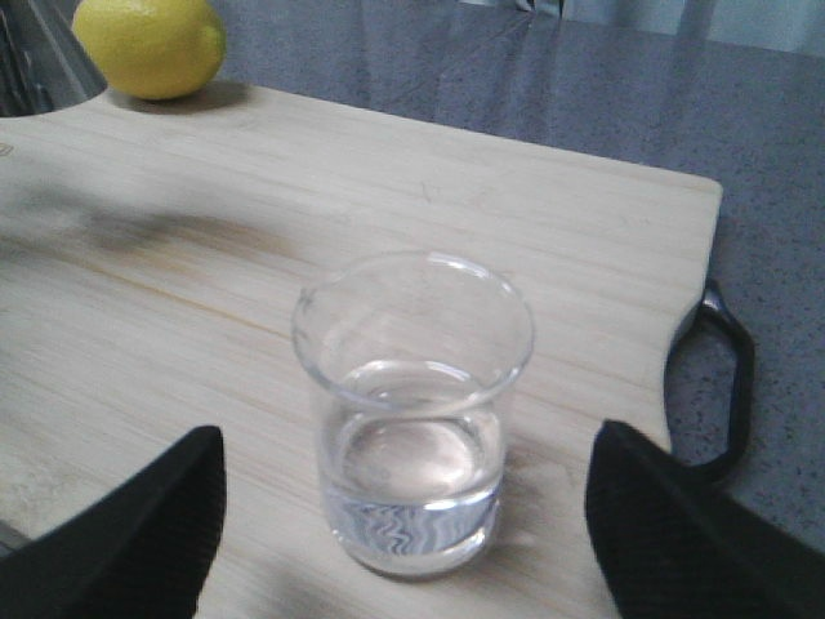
Q: How far does the hand need to go straight ahead to be even with the lemon, in cm? No need to be exact. Digits only.
A: 26
Q: Sideways move to line up with the lemon, please. (Unit: cm) No need to be exact. Digits only. Positive means right.
A: -13
Q: How far vertically does the lemon sit from the gripper's forward line, in the gripper's own frame, in cm? No need to be exact. Digits only. Count down as positive.
A: -8
